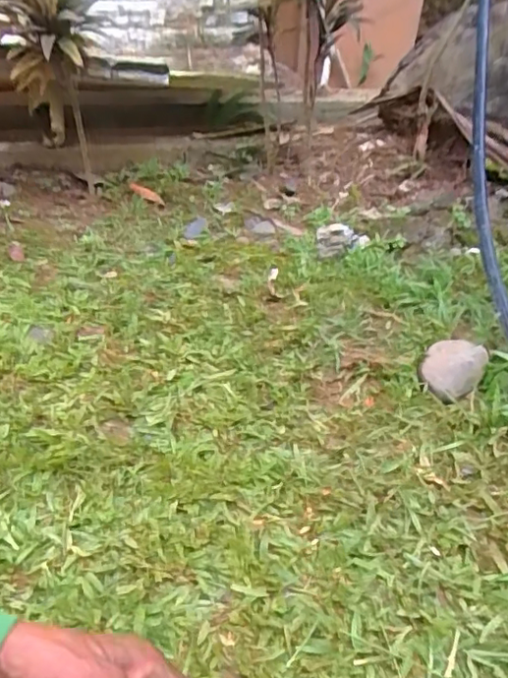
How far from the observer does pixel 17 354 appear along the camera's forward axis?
78.8 cm

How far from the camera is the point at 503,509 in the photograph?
59.2 cm

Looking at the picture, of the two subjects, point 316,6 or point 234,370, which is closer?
point 234,370

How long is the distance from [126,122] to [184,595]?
1.071 metres

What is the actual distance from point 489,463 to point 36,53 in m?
0.867

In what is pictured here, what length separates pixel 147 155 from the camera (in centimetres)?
124.9

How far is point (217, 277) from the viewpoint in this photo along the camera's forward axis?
3.184 feet

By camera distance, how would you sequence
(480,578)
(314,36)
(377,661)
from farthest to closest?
(314,36)
(480,578)
(377,661)

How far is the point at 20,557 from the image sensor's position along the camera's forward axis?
550mm

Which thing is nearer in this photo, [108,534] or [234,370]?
[108,534]

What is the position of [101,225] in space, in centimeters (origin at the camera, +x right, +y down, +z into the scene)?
(-28.9, -20.9, 109.2)

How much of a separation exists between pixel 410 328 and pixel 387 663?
48.1cm

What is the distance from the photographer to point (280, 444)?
2.221ft

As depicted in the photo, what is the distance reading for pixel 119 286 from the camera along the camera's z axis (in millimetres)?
935

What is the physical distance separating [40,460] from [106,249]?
19.43 inches

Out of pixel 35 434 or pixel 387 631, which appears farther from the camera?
pixel 35 434

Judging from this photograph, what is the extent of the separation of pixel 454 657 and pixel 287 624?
0.143 m

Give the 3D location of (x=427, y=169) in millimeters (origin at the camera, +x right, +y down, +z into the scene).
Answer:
(367, -352, 1254)

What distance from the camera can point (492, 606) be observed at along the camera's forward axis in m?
0.508

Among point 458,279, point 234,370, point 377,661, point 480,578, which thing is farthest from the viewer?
point 458,279

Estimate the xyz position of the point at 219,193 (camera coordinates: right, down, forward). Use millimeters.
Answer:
(-72, -291, 1192)

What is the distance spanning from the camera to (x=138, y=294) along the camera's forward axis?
90.3 cm

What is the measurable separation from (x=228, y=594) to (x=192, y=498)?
0.382ft
